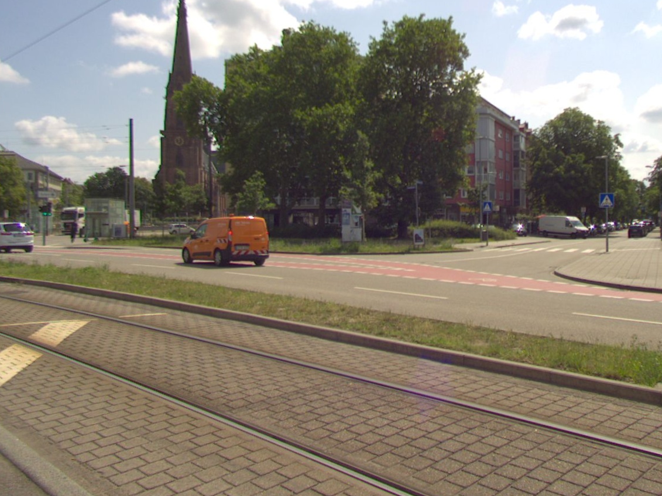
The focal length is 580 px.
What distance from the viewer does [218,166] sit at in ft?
212

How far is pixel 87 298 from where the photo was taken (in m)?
12.9

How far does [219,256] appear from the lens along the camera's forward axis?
21531mm

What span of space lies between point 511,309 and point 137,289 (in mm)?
7769

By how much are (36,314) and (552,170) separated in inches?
2755

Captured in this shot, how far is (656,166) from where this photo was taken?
69.8m

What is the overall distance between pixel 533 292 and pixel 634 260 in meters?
12.8

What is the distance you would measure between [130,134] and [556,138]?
2074 inches

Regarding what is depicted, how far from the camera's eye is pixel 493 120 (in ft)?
245

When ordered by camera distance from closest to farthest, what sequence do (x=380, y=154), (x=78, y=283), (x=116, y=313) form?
(x=116, y=313) → (x=78, y=283) → (x=380, y=154)

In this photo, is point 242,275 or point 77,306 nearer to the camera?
point 77,306

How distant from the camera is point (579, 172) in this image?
233ft

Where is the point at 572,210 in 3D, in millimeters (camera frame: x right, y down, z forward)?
(31669, -4738, 73113)

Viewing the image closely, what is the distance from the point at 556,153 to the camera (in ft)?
247

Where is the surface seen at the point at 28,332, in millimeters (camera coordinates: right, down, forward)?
(-4143, 1118, 8843)

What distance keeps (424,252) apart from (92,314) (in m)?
23.8

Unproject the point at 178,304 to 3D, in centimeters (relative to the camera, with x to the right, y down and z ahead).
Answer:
(-256, 92, 1056)

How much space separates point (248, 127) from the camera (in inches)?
2123

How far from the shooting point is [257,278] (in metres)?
17.7

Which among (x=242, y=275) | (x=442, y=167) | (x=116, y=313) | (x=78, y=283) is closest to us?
(x=116, y=313)

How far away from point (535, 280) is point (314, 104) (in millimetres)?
36870

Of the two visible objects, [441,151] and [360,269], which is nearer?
[360,269]

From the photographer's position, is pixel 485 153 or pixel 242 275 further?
pixel 485 153
